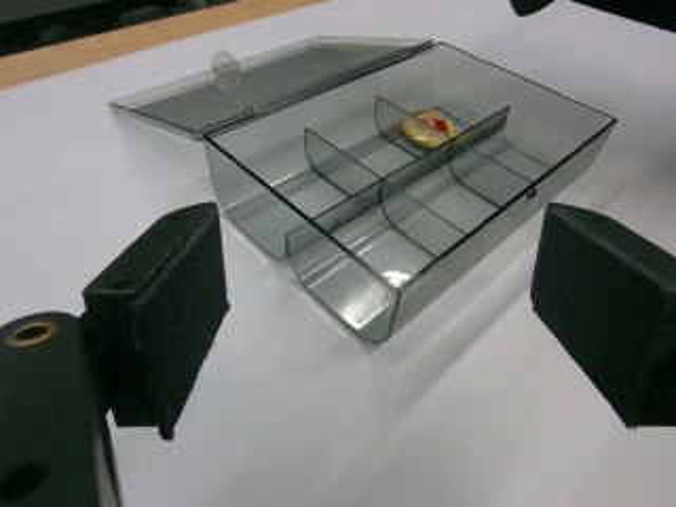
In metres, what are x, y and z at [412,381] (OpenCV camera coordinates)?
(0.030, 0.051, 0.182)

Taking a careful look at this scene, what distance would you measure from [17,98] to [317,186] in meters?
0.220

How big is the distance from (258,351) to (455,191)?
0.475ft

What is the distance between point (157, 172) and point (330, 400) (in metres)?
0.170

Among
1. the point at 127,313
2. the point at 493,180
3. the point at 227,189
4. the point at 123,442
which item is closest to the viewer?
the point at 127,313

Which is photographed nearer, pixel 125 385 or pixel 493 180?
pixel 125 385

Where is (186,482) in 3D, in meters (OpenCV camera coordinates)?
(-0.050, 0.076, 0.153)

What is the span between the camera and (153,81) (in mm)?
335

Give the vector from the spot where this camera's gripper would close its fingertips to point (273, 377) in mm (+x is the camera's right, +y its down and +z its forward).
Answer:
(-32, 53, 73)

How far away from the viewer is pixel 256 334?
19.4cm

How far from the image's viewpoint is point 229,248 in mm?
228

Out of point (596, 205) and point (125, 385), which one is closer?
point (125, 385)

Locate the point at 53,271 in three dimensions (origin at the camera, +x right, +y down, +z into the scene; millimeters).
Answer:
(-130, 8, 212)

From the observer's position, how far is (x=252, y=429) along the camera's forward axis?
0.546 ft

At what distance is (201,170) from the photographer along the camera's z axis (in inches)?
10.57

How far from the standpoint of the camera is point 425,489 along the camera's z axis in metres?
0.155

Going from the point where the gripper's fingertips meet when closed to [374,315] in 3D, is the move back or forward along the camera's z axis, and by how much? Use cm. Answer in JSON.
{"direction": "forward", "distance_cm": 6.8}

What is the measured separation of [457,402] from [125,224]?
180 millimetres

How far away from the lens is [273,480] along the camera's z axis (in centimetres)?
15.5

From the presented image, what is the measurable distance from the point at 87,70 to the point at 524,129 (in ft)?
1.026

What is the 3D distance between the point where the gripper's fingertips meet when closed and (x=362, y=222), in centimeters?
13.1

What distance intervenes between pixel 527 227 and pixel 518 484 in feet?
0.453

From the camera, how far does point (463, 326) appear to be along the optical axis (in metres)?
0.201

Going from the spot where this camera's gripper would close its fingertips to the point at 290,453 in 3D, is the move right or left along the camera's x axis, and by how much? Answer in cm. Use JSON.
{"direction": "left", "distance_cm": 2.3}

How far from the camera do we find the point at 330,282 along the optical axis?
0.694ft

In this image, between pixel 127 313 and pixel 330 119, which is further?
pixel 330 119

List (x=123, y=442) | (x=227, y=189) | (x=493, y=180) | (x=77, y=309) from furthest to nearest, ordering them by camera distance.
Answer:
1. (x=493, y=180)
2. (x=227, y=189)
3. (x=77, y=309)
4. (x=123, y=442)
